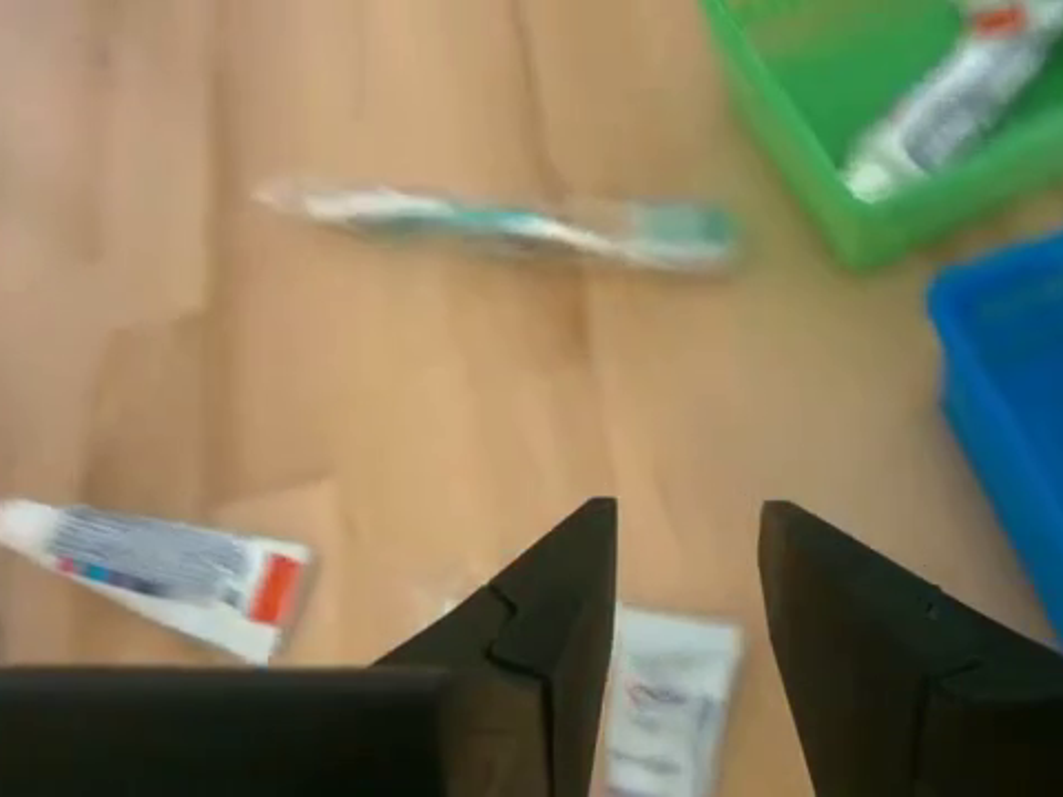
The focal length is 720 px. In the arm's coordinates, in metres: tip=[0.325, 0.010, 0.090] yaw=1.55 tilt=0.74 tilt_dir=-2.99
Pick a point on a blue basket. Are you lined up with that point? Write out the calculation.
Blue basket: at (1053, 390)
Spot straight below the gripper: (729, 596)
Offset right in the image ≈ 0.096 m
Offset up in the image ≈ 0.056 m
Image right, in the arm's axes = (cos(yaw), sin(yaw)) = (cos(1.55), sin(1.55)) = (0.021, 1.000)
Image up, in the arm's axes = (-sin(yaw), cos(yaw)) = (-1.000, 0.021)
Move = offset right × image right + offset up × image up = 0.096 × (0.021, 1.000) + 0.056 × (-1.000, 0.021) = (-0.054, 0.097) m
Target = tip + move = (0.325, 0.010) + (-0.054, 0.097) = (0.271, 0.107) m
Length of the move = √((-0.054)² + 0.097²) = 0.111 m
Lined up (within 0.02 m)? 0.111 ≥ 0.02, so no
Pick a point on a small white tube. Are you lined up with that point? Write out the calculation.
Small white tube: at (665, 674)
Spot straight below the gripper: (729, 596)
Offset right in the image ≈ -0.018 m
Offset up in the image ≈ -0.021 m
Image right, in the arm's axes = (cos(yaw), sin(yaw)) = (cos(1.55), sin(1.55)) = (0.021, 1.000)
Image up, in the arm's axes = (-sin(yaw), cos(yaw)) = (-1.000, 0.021)
Move = offset right × image right + offset up × image up = -0.018 × (0.021, 1.000) + (-0.021) × (-1.000, 0.021) = (0.021, -0.018) m
Target = tip + move = (0.325, 0.010) + (0.021, -0.018) = (0.346, -0.008) m
Length of the move = √(0.021² + (-0.018)²) = 0.028 m
Lined up (within 0.02 m)? 0.028 ≥ 0.02, so no
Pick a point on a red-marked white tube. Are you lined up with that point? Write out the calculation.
Red-marked white tube: at (149, 563)
Spot straight below the gripper: (729, 596)
Offset right in the image ≈ -0.174 m
Offset up in the image ≈ 0.009 m
Image right, in the arm's axes = (cos(yaw), sin(yaw)) = (cos(1.55), sin(1.55)) = (0.021, 1.000)
Image up, in the arm's axes = (-sin(yaw), cos(yaw)) = (-1.000, 0.021)
Move = offset right × image right + offset up × image up = -0.174 × (0.021, 1.000) + 0.009 × (-1.000, 0.021) = (-0.013, -0.174) m
Target = tip + move = (0.325, 0.010) + (-0.013, -0.174) = (0.312, -0.164) m
Length of the move = √((-0.013)² + (-0.174)²) = 0.174 m
Lined up (within 0.02 m)? 0.174 ≥ 0.02, so no
